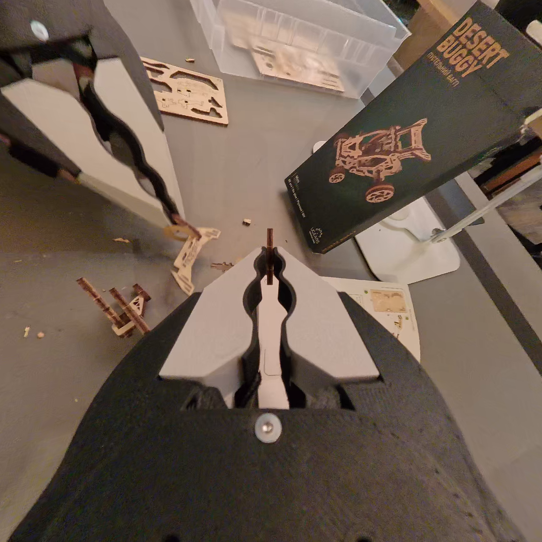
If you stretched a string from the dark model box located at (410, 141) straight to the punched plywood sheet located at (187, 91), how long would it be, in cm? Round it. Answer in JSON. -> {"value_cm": 26}
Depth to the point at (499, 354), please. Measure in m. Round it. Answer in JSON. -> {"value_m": 0.27}
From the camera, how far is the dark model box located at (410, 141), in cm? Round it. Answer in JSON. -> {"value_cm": 17}
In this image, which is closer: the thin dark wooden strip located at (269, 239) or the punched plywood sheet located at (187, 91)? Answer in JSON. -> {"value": "thin dark wooden strip"}
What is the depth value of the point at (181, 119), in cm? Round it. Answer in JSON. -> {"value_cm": 26}
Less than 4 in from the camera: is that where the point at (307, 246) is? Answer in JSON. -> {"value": false}
